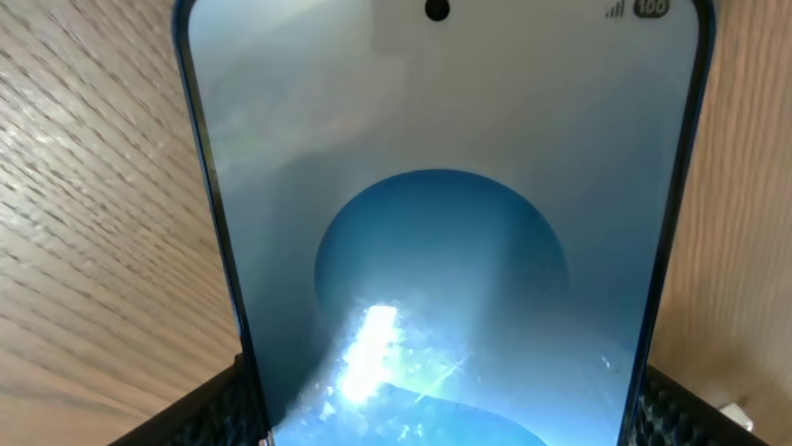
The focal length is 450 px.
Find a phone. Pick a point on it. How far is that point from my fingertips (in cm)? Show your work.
Where the fingertips would meet: pixel (442, 391), depth ≈ 9.5 cm
Phone: pixel (445, 125), depth ≈ 6.9 cm
Forward = object depth − fingertip depth = 6.9 − 9.5 = -2.6 cm
Right of the fingertips ≈ 0.1 cm
Down from the fingertips ≈ -5.0 cm
Distance = √(forward² + right² + down²) = √((-2.6)² + 0.1² + (-5.0)²) = 5.6 cm
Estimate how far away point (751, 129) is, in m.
0.211
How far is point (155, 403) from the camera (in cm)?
19.0
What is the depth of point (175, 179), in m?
0.132
